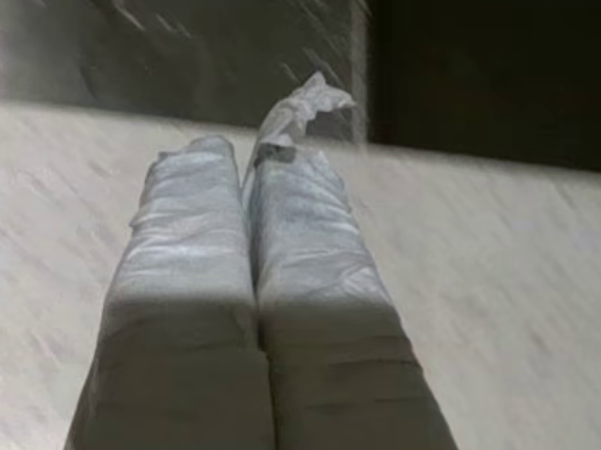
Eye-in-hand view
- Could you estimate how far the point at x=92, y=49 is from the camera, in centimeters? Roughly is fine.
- Estimated at 51 cm.
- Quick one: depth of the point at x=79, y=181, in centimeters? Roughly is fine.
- Roughly 25 cm from the viewpoint.
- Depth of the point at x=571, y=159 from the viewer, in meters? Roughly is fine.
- I'd say 0.34 m.
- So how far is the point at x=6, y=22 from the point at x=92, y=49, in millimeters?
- About 51 mm apart.
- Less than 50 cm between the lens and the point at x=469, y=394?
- Yes
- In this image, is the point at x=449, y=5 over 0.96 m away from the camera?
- No
